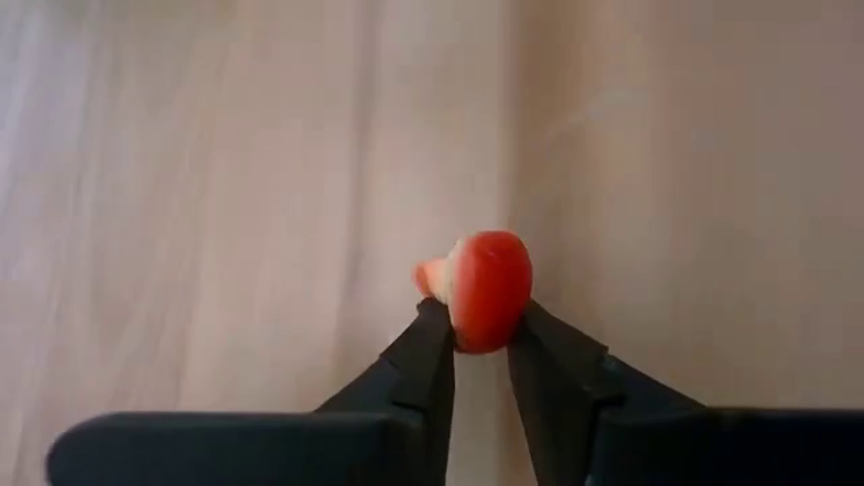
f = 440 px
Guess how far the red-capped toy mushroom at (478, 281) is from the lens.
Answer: About 8.7cm
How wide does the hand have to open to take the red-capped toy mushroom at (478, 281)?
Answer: About 1.9cm
